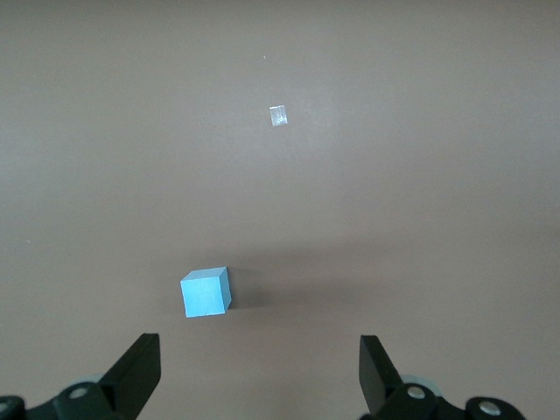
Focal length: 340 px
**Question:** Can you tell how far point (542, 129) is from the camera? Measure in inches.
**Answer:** Depth: 21.1 in.

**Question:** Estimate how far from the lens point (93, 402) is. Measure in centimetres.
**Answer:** Roughly 9.9 cm from the viewpoint.

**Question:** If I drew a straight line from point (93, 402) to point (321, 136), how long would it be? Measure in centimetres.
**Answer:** The distance is about 49.6 cm.

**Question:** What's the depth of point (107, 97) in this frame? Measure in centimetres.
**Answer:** 54.7 cm.

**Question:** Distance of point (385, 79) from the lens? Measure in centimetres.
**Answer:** Close to 53.3 cm.

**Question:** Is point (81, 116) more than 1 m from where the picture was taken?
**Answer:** no

